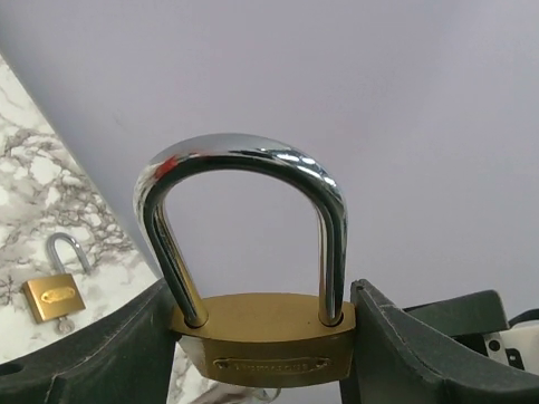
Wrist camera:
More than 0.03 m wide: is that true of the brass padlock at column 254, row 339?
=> yep
